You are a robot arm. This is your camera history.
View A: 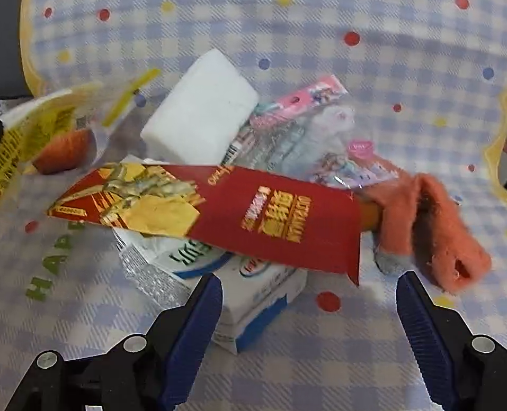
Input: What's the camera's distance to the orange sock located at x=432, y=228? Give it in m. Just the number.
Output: 0.190
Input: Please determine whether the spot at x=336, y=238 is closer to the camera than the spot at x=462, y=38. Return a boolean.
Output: true
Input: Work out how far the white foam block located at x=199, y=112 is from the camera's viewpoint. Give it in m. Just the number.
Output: 0.270
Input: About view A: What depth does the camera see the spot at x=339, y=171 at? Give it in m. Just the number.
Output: 0.216
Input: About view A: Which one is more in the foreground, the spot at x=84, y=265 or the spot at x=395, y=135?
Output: spot at x=84, y=265
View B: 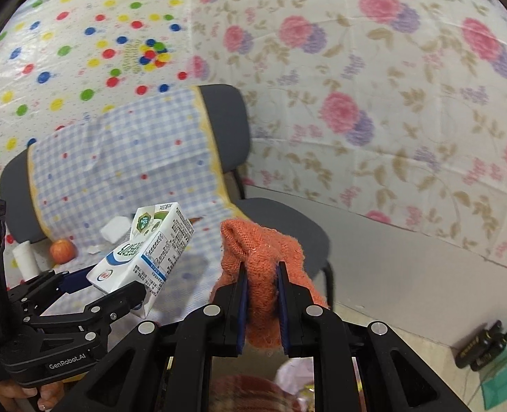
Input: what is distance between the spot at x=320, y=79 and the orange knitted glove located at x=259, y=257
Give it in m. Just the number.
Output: 0.540
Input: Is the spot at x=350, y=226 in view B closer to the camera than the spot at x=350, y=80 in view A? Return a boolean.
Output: false
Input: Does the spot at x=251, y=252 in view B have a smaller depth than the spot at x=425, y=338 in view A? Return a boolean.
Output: false
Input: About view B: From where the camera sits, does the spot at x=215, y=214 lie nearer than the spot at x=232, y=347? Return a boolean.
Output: false
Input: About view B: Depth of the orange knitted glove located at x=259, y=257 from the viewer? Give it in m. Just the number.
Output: 0.110
